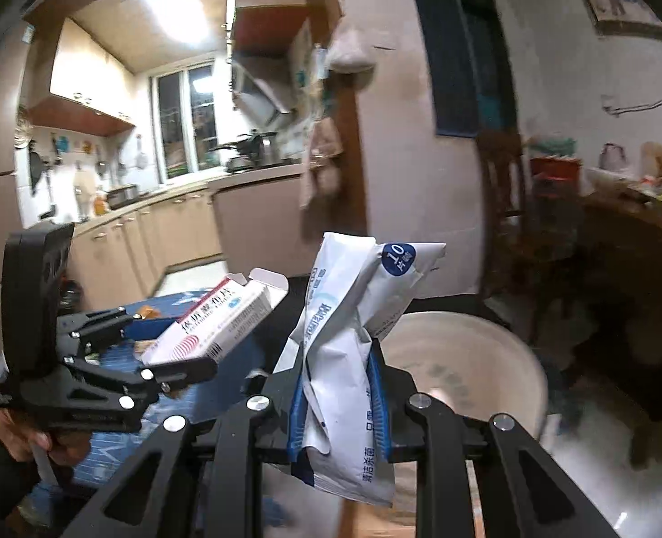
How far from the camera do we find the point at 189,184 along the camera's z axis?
2407 mm

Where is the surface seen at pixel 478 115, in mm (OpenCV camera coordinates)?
(751, -807, 1123)

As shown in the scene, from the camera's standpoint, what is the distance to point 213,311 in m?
0.187

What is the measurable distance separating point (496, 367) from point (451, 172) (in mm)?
993

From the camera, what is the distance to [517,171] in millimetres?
1139

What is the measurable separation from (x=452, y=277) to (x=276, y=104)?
145.0cm

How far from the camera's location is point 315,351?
90 millimetres

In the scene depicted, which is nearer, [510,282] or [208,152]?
[510,282]

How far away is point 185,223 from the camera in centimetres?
235.8

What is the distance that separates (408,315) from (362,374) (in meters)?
0.287

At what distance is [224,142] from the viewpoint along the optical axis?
261.7 cm

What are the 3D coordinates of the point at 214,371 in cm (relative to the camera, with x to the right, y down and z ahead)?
(-7.4, 6.4, 15.5)

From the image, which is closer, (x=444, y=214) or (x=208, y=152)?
(x=444, y=214)

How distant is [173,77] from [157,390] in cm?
343.8

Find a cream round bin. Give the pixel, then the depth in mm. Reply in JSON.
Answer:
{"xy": [474, 360], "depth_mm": 338}

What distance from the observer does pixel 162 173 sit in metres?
2.494

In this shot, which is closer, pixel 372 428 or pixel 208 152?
pixel 372 428

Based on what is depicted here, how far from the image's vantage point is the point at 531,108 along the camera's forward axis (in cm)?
113.5
